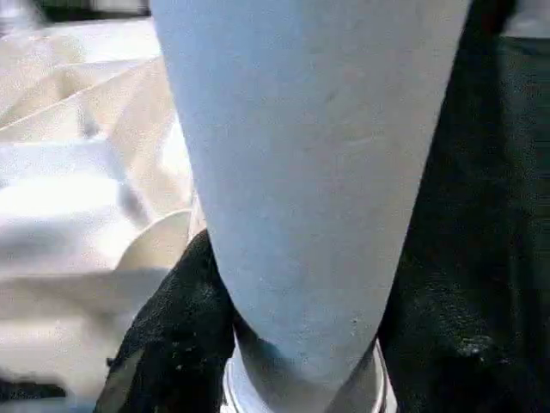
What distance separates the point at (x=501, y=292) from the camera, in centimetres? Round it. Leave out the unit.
23
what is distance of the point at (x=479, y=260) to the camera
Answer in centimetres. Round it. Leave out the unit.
26
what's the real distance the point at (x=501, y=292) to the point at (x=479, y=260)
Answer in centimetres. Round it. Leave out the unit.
3
